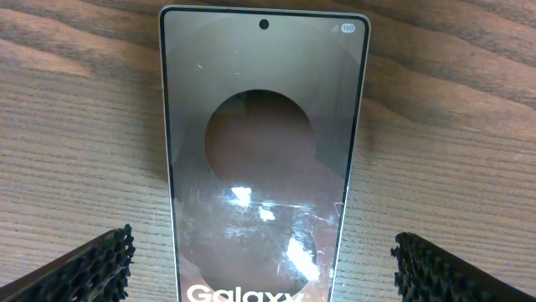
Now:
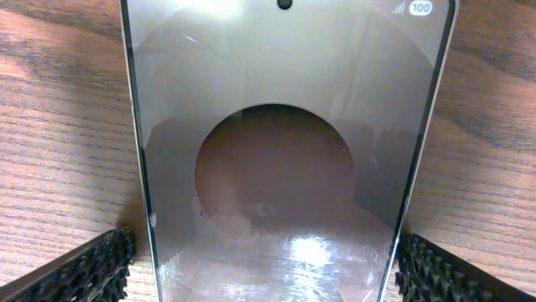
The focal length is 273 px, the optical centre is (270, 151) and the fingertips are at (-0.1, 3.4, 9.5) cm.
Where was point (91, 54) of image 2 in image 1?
[134, 59]
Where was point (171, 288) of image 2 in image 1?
[184, 231]
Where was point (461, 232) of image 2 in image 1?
[397, 187]
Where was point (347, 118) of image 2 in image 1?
[308, 100]
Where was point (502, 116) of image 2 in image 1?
[414, 100]
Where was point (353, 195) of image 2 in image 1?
[314, 154]
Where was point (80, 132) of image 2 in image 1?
[121, 114]
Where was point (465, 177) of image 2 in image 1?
[395, 144]
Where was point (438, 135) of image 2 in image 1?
[374, 114]
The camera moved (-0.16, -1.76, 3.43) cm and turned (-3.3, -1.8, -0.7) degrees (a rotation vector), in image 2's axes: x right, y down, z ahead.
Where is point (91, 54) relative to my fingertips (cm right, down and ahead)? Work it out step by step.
Match in image 1: (134, 59)
Lens distortion: small
Corrected for the turn = (134, 59) rotated by (3.3, 1.8, 0.7) degrees = (143, 41)
Parallax in x = 143 - 91 = 52 px
Pixels from centre = 143 - 270 = -127 px
Depth = (focal length * move right - pixels from centre * move ahead) / parallax = (273 * (-0.16) - (-127) * 3.43) / 52 = (-43.68 - (-435.61)) / 52 = 391.93 / 52 = 7.5 cm
Right of the camera = (x - centre x) * depth / focal length = (91 - 270) * 7.5 / 273 = -4.9 cm
Down from the camera = (y - centre y) * depth / focal length = (54 - 151) * 7.5 / 273 = -2.7 cm
Offset = (right, down, depth) - fingertips = (-4.9, -2.7, 7.5) - (-0.1, 3.4, 9.5) = (-4.8, -6.1, -2.0) cm
Between the fingers? no
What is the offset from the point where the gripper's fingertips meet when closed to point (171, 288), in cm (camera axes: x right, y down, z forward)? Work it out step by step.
Match in image 1: (184, 231)
Lens distortion: small
Corrected for the turn = (184, 231) rotated by (3.3, 1.8, 0.7) degrees = (194, 213)
Parallax in y = 213 - 288 = -75 px
Pixels from centre = 213 - 151 = 62 px
Depth = (focal length * move down - pixels from centre * move ahead) / parallax = (273 * (-1.76) - 62 * 3.43) / (-75) = (-480.48 - 212.66) / (-75) = -693.14 / (-75) = 9.2 cm
Right of the camera = (x - centre x) * depth / focal length = (171 - 270) * 9.2 / 273 = -3.3 cm
Down from the camera = (y - centre y) * depth / focal length = (288 - 151) * 9.2 / 273 = 4.6 cm
Offset = (right, down, depth) - fingertips = (-3.3, 4.6, 9.2) - (-0.1, 3.4, 9.5) = (-3.2, 1.2, -0.3) cm
Between the fingers? maybe
